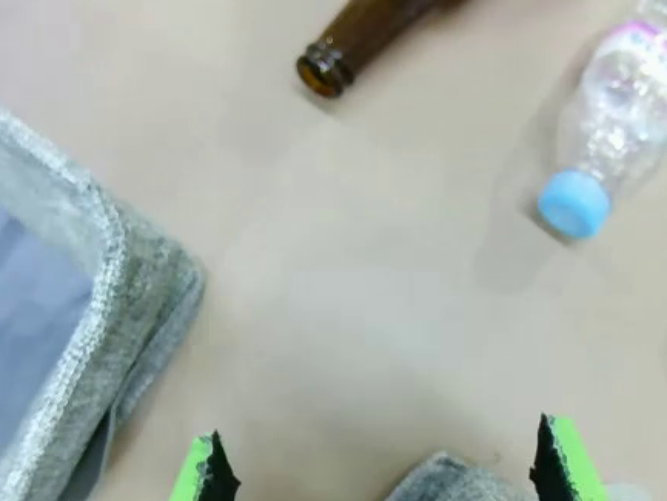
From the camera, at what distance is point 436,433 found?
24.6 cm

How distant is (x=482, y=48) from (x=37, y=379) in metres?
0.281

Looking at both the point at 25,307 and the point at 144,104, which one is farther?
the point at 144,104

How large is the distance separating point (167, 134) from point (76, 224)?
68 mm

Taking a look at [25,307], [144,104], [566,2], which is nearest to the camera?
[25,307]

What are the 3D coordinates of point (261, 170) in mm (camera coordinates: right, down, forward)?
(-34, -38, 264)

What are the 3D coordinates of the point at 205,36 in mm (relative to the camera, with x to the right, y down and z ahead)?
(-67, -112, 276)

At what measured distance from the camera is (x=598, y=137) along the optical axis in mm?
241

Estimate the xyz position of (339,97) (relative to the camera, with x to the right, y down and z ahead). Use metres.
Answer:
(0.003, -0.076, 0.273)

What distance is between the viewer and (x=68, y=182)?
0.149 metres

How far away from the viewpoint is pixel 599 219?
0.772ft

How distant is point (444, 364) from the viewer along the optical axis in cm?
25.3

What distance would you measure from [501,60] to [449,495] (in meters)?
0.221

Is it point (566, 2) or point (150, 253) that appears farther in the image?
point (566, 2)

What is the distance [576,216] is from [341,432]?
0.474ft

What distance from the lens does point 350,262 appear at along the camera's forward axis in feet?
0.848

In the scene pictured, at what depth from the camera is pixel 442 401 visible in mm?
249

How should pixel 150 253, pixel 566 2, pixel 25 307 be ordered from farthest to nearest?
1. pixel 566 2
2. pixel 25 307
3. pixel 150 253

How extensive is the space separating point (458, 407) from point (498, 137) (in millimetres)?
136

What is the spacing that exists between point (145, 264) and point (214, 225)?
0.086m

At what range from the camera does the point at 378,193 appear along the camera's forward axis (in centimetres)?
26.6

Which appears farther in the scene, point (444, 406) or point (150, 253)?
point (444, 406)

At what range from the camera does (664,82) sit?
0.239 metres
